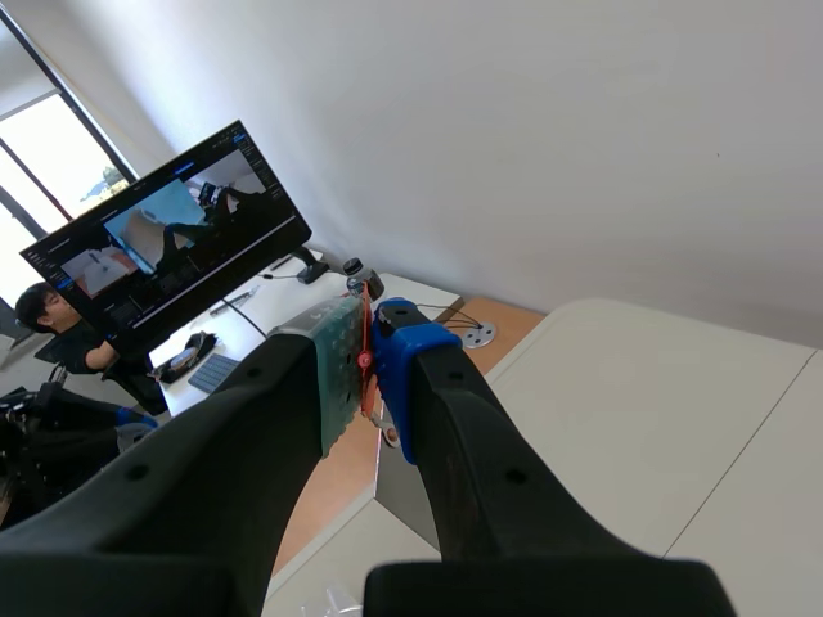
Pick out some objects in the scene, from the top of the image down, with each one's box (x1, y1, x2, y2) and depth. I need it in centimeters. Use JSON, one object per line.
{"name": "black computer monitor", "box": [21, 121, 311, 355], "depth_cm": 127.8}
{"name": "black headphones", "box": [149, 332, 217, 383], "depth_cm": 158.8}
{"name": "gray keyboard", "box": [188, 353, 240, 393], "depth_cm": 143.5}

